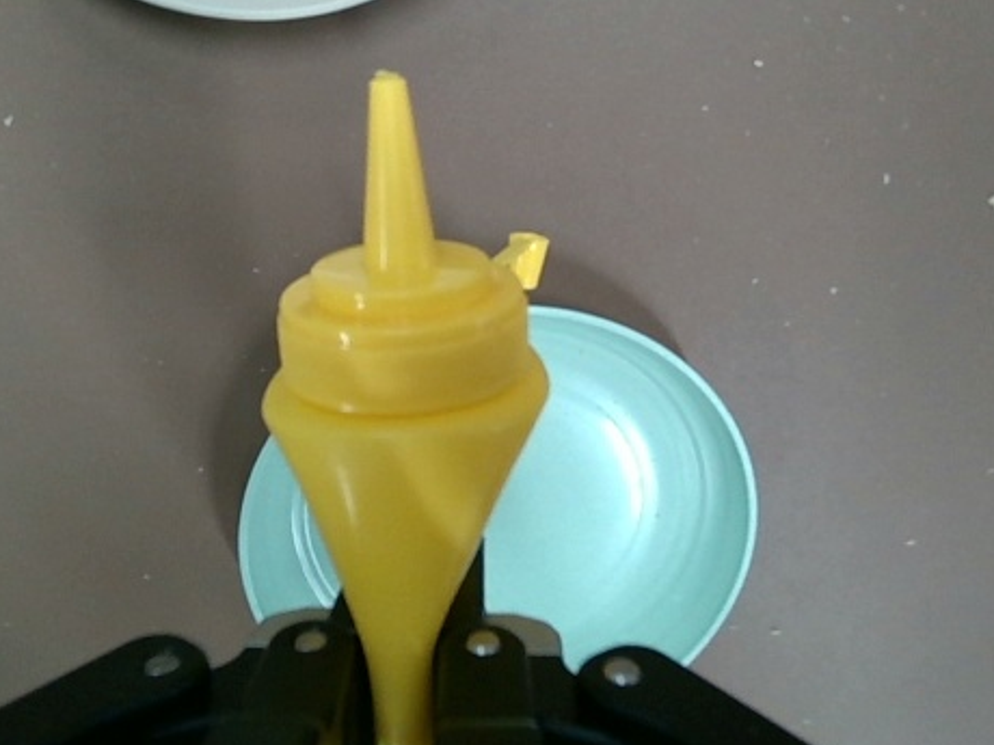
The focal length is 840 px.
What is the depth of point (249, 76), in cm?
27.9
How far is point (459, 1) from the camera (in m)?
0.278
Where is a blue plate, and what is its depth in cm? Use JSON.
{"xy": [627, 517], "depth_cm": 34.3}
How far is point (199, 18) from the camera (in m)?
0.272
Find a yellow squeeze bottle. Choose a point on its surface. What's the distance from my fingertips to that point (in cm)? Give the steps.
Where the fingertips would meet: pixel (426, 582), depth: about 16.4 cm
Yellow squeeze bottle: pixel (405, 394), depth: about 11.7 cm
Ahead = object depth - fingertip depth = 11.7 - 16.4 = -4.7 cm
Right of the fingertips: about 0.0 cm
Down from the fingertips: about -4.4 cm
Distance = sqrt(ahead^2 + right^2 + down^2) = sqrt((-4.7)^2 + 0.0^2 + (-4.4)^2) = 6.4 cm
